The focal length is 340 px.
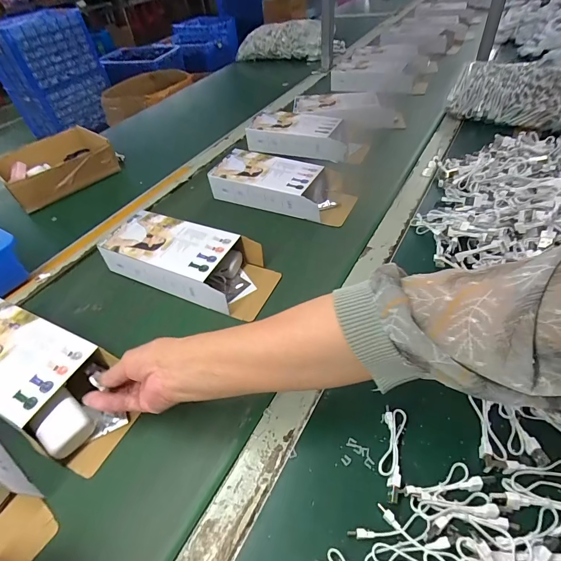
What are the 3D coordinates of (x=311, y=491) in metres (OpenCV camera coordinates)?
(0.027, 0.186, 0.300)

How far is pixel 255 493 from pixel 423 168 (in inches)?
23.48

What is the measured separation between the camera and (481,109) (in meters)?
0.709

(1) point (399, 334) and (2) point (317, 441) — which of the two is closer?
(1) point (399, 334)

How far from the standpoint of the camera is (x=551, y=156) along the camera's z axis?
49.9cm

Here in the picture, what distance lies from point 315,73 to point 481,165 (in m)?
0.762

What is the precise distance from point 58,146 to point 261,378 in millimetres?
814

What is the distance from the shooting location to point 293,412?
35.3 centimetres

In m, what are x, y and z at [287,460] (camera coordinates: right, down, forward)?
(0.006, 0.169, 0.320)

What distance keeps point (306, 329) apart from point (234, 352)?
65 mm

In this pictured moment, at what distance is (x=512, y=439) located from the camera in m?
0.313

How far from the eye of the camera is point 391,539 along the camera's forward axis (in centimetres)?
27.1

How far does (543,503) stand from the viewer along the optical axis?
27.4 cm

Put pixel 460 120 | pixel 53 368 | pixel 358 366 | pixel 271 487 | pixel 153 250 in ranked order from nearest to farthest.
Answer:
1. pixel 358 366
2. pixel 271 487
3. pixel 53 368
4. pixel 153 250
5. pixel 460 120

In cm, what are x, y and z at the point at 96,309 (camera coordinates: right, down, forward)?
(-26.4, 4.1, 48.6)

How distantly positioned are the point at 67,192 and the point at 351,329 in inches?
27.28

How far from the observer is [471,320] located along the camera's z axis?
22.7 centimetres

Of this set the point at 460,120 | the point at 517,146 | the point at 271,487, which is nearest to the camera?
the point at 271,487

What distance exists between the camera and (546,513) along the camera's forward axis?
27.4cm

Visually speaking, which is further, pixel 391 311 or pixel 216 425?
pixel 216 425

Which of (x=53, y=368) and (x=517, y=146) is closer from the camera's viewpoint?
(x=53, y=368)

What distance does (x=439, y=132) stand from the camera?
73.4 cm

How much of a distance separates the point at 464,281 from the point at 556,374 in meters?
0.080
